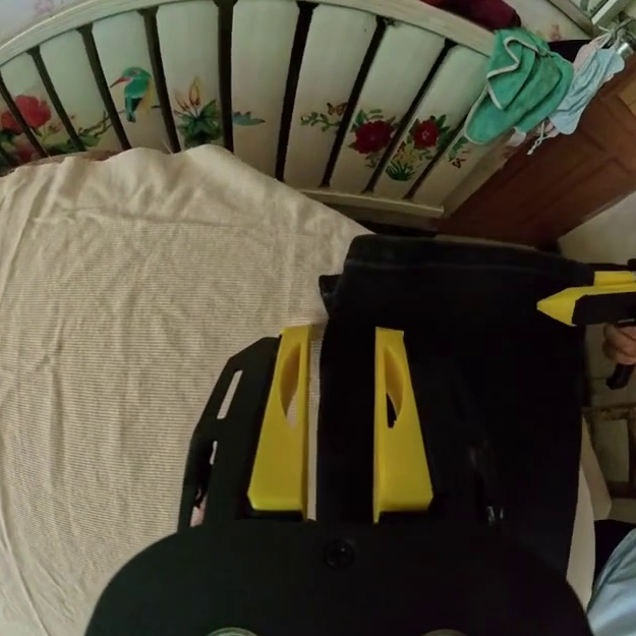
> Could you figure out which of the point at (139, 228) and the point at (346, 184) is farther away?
the point at (346, 184)
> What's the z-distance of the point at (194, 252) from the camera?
22.0 centimetres
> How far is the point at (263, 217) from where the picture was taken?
23.8 centimetres
